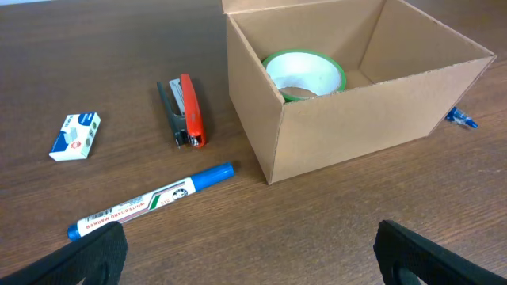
Give the horizontal offset in the image from the fingertips to the blue-capped white marker at column 162, row 196.
A: 7.6 cm left
B: 7.6 cm right
A
How should I move — left/right, up/down — so the gripper aims at the green tape roll at column 302, row 68?
A: 5.2 cm left / 2.2 cm down
B: 5.2 cm right / 2.2 cm up
C: 5.2 cm left / 2.2 cm up
D: 5.2 cm right / 2.2 cm down
B
With 10 cm more along my pointing direction, would I still be short of the green tape roll at column 302, row 68?
A: Yes
B: No
A
how far to the box at column 71, row 147 from the fingertips
A: 43.7 cm
B: 23.0 cm
B
How far is the blue-capped white marker at column 162, row 196 in front of your fingers, counting only the direction they point?
A: 10.3 cm
B: 6.9 cm
A
